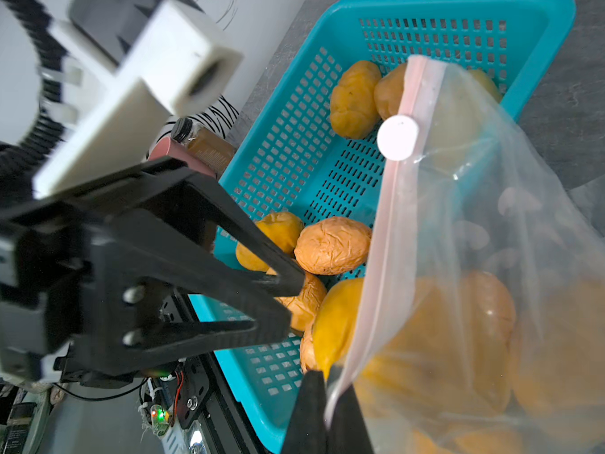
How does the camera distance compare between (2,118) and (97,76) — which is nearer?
(97,76)

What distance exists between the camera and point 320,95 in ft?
1.225

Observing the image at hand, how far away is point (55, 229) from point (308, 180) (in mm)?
318

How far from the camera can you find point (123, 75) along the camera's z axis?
0.104 metres

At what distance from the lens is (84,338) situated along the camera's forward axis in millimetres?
131

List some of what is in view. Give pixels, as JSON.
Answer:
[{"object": "clear zipper bag", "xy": [530, 224]}]

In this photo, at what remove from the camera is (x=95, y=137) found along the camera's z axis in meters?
0.112

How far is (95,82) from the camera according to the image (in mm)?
109

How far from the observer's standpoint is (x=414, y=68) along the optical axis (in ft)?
0.365

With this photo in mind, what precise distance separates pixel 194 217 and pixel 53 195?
6.0 cm

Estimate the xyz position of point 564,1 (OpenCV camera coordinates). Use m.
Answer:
(0.164, -0.131, 0.168)

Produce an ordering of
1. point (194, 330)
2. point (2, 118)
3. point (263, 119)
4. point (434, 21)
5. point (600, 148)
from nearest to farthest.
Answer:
1. point (194, 330)
2. point (600, 148)
3. point (434, 21)
4. point (263, 119)
5. point (2, 118)

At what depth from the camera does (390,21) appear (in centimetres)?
29.4

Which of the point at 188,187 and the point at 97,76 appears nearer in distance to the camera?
the point at 97,76

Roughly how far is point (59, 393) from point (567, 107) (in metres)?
0.979

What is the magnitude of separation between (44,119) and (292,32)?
1.919 feet

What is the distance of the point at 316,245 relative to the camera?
0.981ft

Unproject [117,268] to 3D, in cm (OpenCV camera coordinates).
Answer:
(-6.7, 1.4, 11.6)
